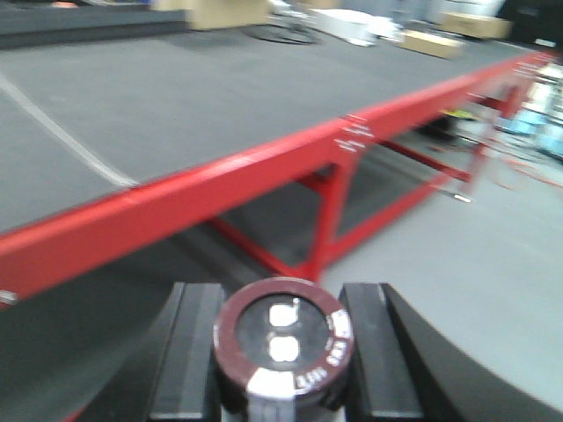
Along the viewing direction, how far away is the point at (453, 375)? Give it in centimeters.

It's roughly 7.8 centimeters from the lens.

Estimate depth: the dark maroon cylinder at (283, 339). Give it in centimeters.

About 9.6 centimeters.

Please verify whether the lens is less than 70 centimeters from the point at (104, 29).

Nope

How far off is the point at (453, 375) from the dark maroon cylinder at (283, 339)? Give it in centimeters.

Approximately 3.5 centimeters.

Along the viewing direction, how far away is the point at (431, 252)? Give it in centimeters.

I'd say 181.5 centimeters.

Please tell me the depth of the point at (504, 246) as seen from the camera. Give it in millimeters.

Depth: 1898 millimeters.

